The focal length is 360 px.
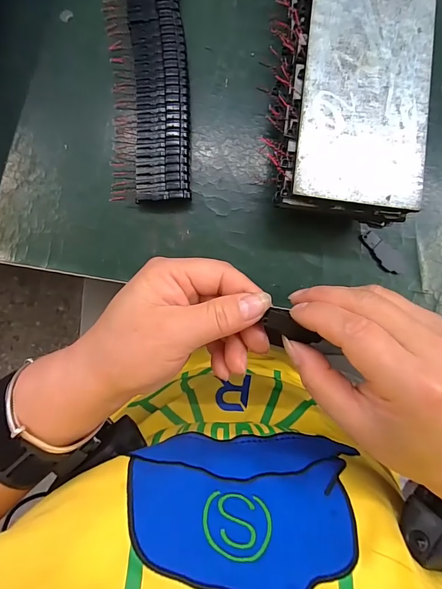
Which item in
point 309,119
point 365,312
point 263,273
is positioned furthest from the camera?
point 263,273

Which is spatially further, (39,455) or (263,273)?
(263,273)

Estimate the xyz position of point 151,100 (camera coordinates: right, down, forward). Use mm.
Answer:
(-50, -142, 247)

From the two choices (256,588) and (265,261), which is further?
(265,261)

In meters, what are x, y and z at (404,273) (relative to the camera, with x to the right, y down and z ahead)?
(0.140, -0.017, 0.266)

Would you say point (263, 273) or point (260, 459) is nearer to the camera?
point (260, 459)

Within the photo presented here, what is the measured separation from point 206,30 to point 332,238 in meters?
0.190

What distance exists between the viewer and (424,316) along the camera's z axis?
0.185m

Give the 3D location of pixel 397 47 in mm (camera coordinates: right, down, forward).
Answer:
(111, -155, 205)

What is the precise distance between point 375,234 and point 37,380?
245 mm

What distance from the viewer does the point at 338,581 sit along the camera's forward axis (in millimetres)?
190

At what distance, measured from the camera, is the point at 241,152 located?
0.861ft

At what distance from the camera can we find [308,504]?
0.217 meters

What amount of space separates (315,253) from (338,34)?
14.5 cm

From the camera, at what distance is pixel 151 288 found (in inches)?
7.76

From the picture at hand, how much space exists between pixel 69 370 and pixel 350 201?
0.617 ft

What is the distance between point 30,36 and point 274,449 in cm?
34.8

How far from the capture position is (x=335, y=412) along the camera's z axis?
19.3 cm

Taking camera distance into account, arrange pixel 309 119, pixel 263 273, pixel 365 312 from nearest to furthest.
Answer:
pixel 365 312 → pixel 309 119 → pixel 263 273

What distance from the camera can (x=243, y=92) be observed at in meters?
0.261

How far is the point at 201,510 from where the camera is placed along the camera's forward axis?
0.678 feet

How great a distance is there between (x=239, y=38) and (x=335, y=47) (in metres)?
0.093

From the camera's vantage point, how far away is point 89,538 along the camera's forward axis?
188 millimetres
